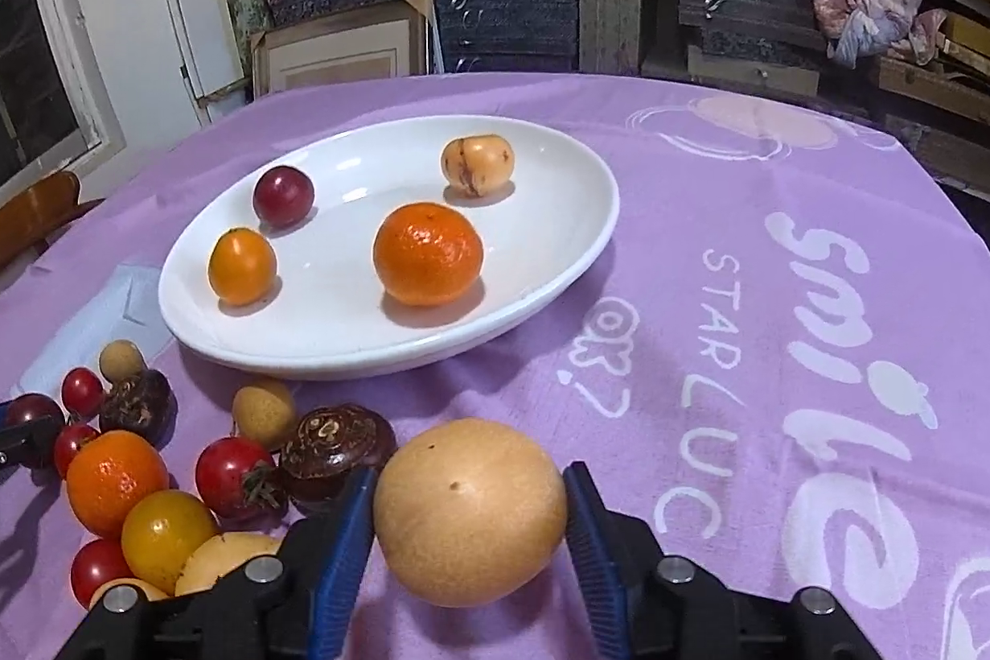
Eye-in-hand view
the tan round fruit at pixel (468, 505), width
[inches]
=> 1.8
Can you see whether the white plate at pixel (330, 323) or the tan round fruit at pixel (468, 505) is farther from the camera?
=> white plate
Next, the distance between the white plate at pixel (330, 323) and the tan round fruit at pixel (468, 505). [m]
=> 0.150
